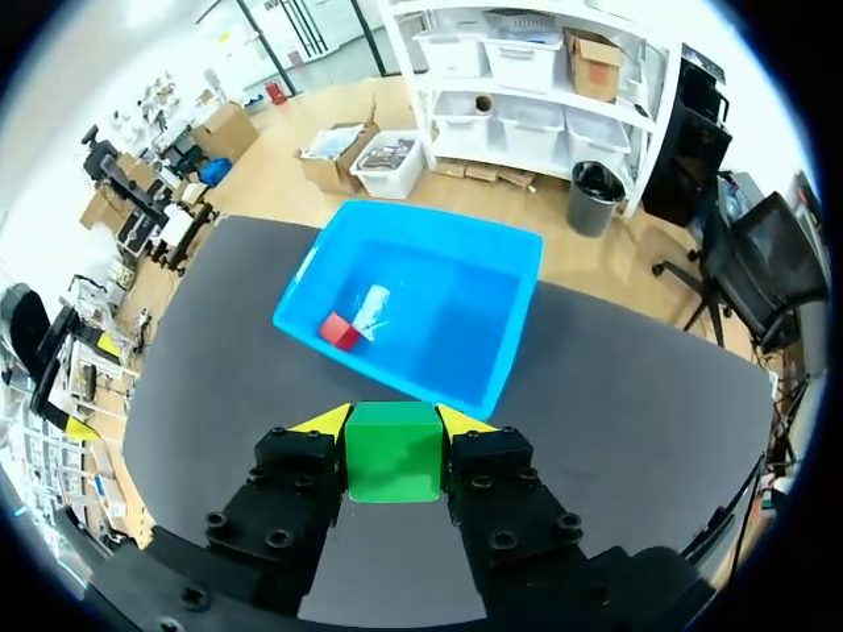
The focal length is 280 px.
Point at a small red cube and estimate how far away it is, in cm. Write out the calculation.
Pixel: (335, 329)
Edge pixels: (326, 321), (353, 344)
Span in the image = √((353 - 326)² + (344 - 321)²) = 35 px
Real span ≈ 3.8 cm
Depth = focal length × real span / span in the image = 280 × 3.8 / 35 = 30.4 cm
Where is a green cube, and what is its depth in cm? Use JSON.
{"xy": [393, 437], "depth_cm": 9.6}
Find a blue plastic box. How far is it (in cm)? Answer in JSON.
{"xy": [435, 286], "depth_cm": 30.8}
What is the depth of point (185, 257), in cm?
160.4
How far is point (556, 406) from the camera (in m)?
0.23
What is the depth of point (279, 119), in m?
2.50
